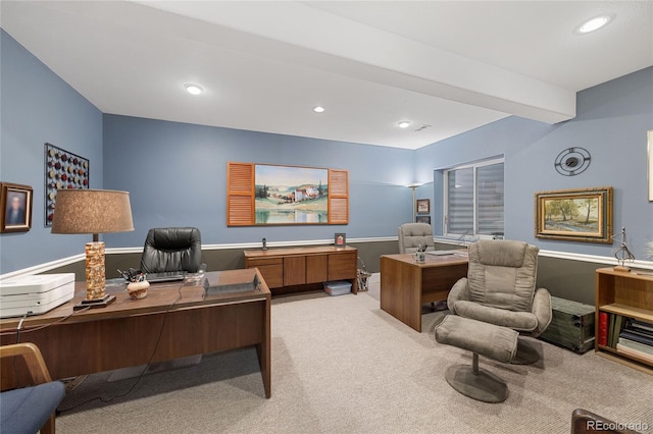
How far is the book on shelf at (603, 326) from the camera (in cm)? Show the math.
Edges: (603, 311), (602, 345)
True size ≈ 31.1 cm
Apparent size = √((603 - 602)² + (345 - 311)²) = 34 px
Focal length ≈ 260 px
Depth = focal length · true size / apparent size = 260 · 31.1 / 34 = 237.8 cm
